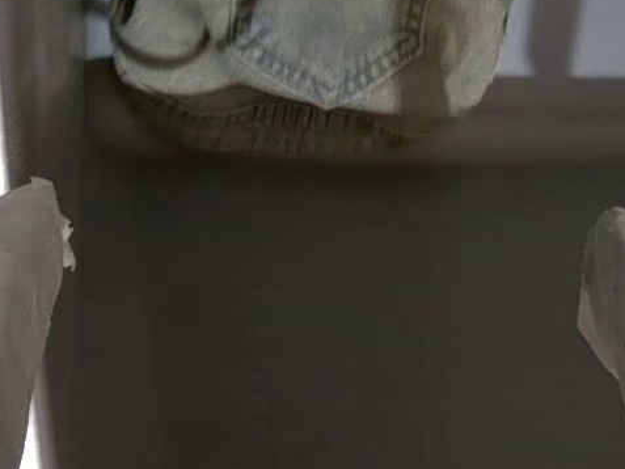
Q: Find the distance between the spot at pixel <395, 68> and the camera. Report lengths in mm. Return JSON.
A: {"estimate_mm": 381}
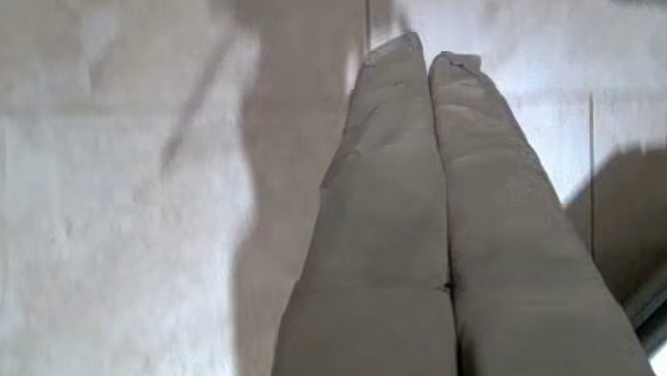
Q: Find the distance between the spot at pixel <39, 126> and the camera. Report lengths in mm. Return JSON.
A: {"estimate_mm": 766}
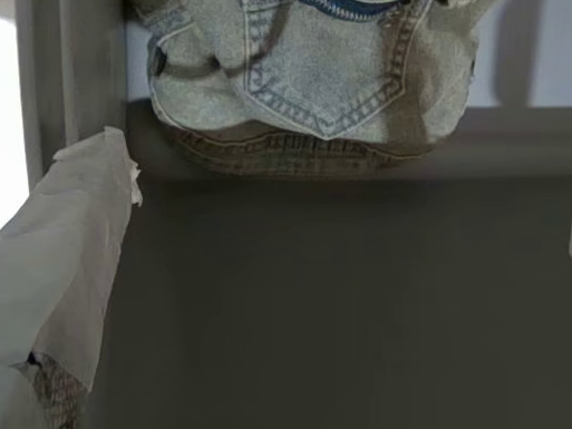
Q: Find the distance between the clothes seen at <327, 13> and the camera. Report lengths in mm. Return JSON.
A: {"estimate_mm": 339}
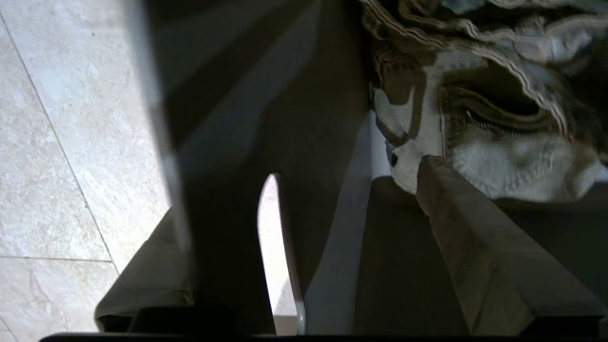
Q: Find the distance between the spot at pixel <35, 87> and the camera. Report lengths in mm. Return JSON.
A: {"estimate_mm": 406}
